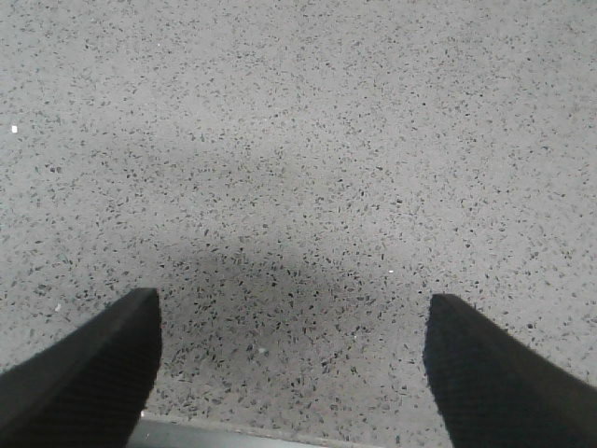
Estimate, in the real 3D scene, the distance from the point at (x=569, y=98) to the point at (x=112, y=385).
Options: 328 millimeters | 708 millimeters | 152 millimeters | 70 millimeters
Answer: 328 millimeters
Estimate, in the real 3D scene, the distance from the point at (x=353, y=286) to the point at (x=515, y=72).
Options: 192 millimeters | 90 millimeters | 870 millimeters | 409 millimeters
Answer: 192 millimeters
Estimate, in the real 3D scene, the distance from the point at (x=213, y=273) to the point at (x=494, y=53).
Options: 115 millimeters | 243 millimeters
Answer: 243 millimeters
Where along the depth axis is the point at (x=494, y=53), counting from the camera?
Options: 87 millimeters | 167 millimeters | 320 millimeters
Answer: 320 millimeters
